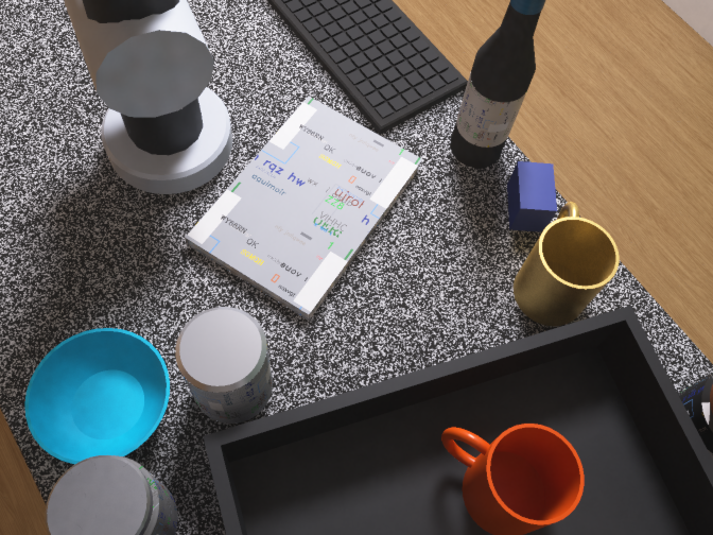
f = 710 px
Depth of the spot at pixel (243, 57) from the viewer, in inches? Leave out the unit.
33.6
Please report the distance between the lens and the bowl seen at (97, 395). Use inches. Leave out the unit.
25.9
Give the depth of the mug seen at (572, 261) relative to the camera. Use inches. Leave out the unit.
28.9
